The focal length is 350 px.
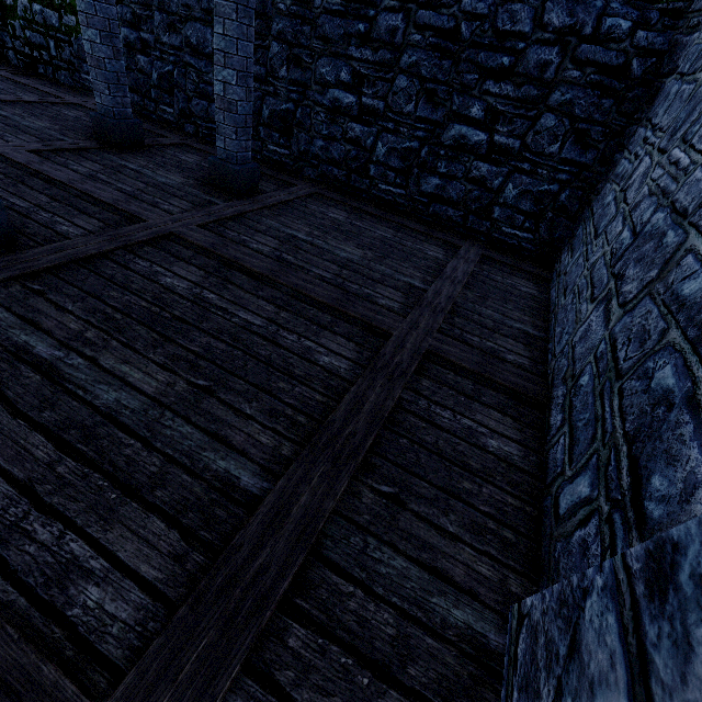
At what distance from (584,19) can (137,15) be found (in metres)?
8.27

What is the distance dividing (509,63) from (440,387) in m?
4.84

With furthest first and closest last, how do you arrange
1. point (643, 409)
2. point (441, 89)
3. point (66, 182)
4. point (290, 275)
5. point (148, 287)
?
point (441, 89) → point (66, 182) → point (290, 275) → point (148, 287) → point (643, 409)

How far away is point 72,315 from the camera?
8.30 feet

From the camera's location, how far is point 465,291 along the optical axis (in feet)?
13.9

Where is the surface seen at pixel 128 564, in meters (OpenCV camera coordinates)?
(-0.93, 0.89, 1.46)

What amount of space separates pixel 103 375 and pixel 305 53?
626 centimetres

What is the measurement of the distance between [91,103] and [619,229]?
10251mm

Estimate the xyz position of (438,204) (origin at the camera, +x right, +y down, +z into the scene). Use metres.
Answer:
(1.46, -2.45, 5.88)

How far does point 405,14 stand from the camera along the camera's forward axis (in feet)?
16.6

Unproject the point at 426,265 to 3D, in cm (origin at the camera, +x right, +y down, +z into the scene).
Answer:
(99, -111, 460)

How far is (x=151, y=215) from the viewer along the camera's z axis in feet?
13.1

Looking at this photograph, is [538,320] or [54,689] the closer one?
[54,689]

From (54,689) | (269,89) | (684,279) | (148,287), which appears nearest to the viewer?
(54,689)

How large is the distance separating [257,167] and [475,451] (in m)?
5.05

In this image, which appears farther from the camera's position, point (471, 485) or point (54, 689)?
point (471, 485)

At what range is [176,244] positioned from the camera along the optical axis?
366cm

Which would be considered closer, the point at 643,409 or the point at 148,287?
the point at 643,409

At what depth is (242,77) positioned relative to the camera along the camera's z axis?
448cm

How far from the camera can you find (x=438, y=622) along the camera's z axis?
5.01 feet

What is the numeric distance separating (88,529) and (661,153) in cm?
480

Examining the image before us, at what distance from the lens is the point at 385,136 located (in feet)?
18.9

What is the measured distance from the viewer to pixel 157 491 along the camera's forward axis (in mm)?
1707
